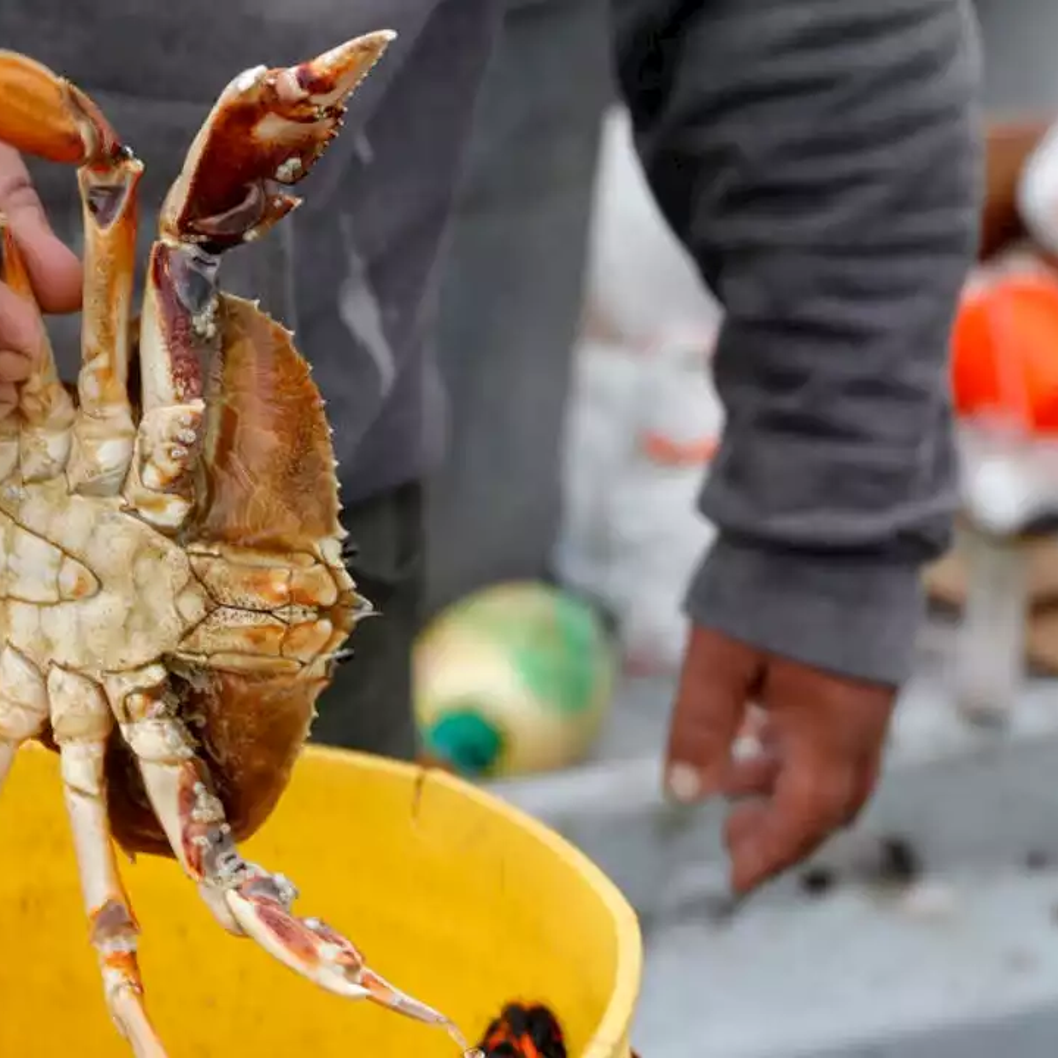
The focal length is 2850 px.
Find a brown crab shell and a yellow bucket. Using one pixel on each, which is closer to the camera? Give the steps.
Brown crab shell: at (259, 516), depth ≈ 79.4 cm
Yellow bucket: at (30, 952), depth ≈ 92.4 cm
Depths: 79.4 < 92.4
Answer: brown crab shell
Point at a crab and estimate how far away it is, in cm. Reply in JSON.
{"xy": [109, 542], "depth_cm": 79.4}
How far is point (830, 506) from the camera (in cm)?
114.7
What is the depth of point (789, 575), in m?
1.15
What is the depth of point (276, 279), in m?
1.00
